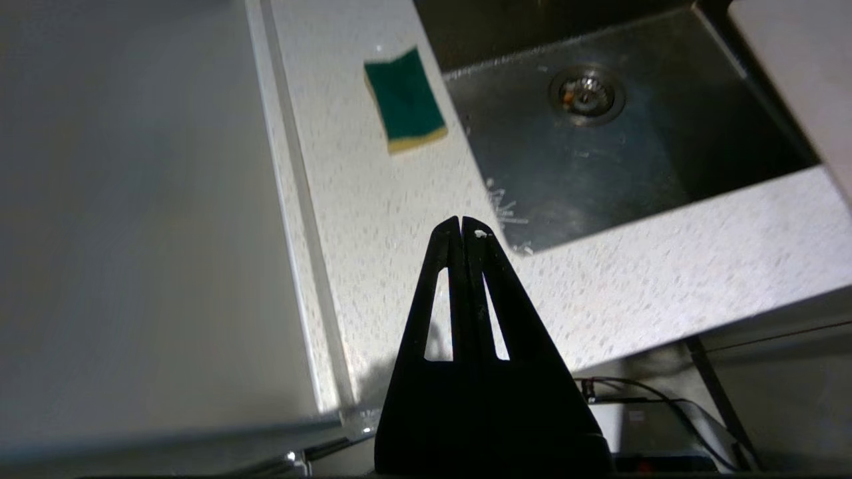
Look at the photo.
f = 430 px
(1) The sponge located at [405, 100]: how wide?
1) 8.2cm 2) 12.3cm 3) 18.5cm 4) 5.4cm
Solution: 4)
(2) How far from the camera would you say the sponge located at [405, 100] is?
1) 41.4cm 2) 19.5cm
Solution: 1)
